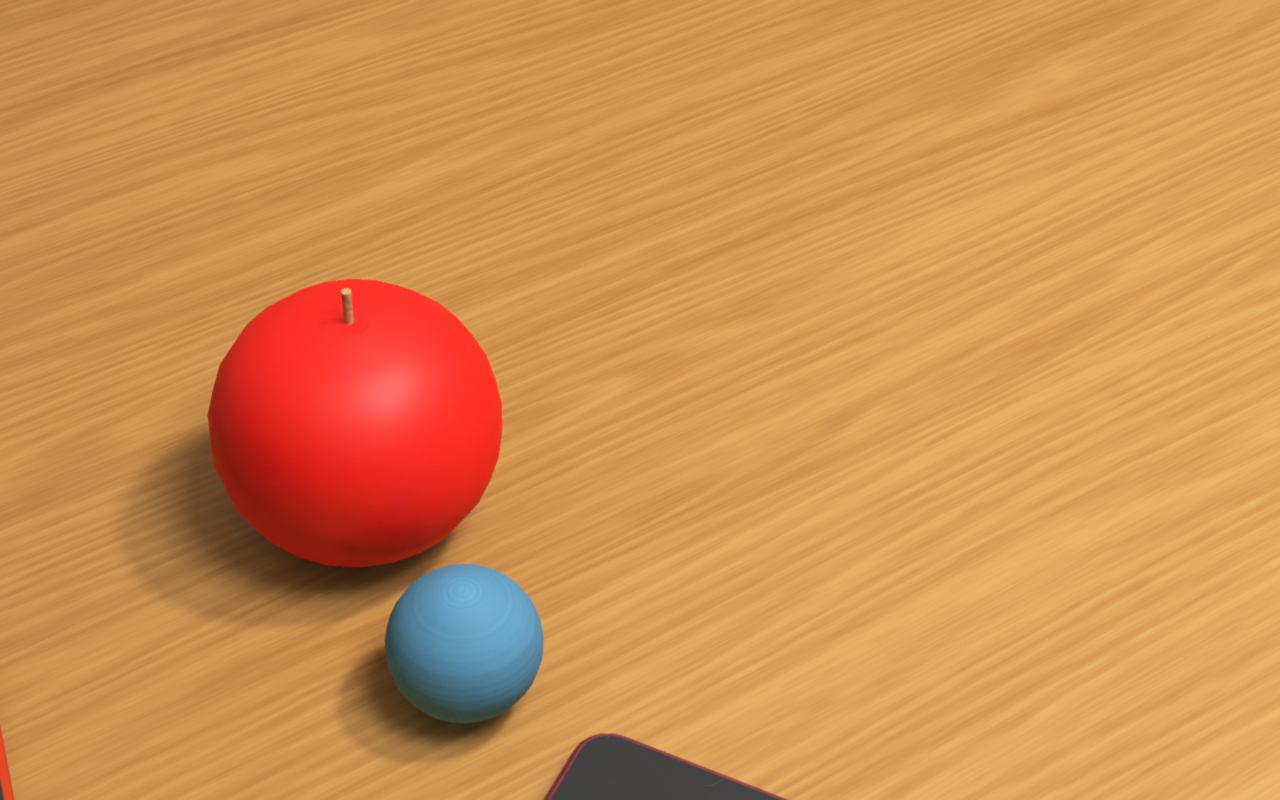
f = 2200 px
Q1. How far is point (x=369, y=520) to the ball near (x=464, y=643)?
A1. 4.6 cm

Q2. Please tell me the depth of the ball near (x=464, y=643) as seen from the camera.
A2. 53.4 cm

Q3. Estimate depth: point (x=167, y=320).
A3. 66.9 cm

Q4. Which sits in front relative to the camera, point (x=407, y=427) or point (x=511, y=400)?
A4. point (x=407, y=427)

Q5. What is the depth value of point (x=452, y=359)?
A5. 56.7 cm

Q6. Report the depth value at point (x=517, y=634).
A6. 54.0 cm

